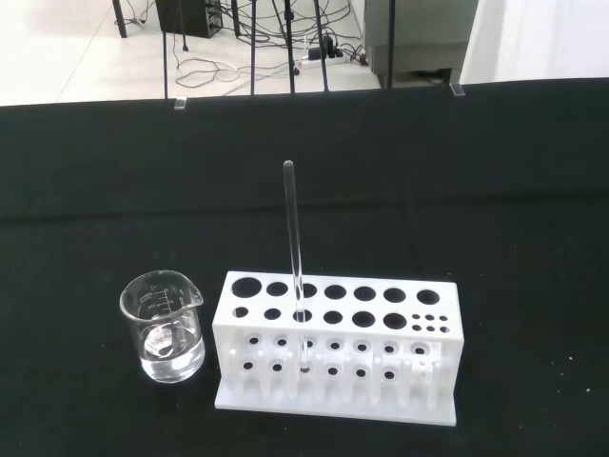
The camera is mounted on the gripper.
less depth (the white test tube rack at pixel (x=336, y=347) vs the black-clothed bench at pixel (x=534, y=218)): white test tube rack
pixel (x=571, y=382)-to-pixel (x=406, y=248) depth gap (millimeters): 150
true distance the black-clothed bench at pixel (x=534, y=218) to the white test tube rack at pixel (x=336, y=347) (millimeters): 386
pixel (x=511, y=244) depth value (millimeters): 737
depth diff pixel (x=478, y=15) - pixel (x=479, y=85) (millimeters): 631
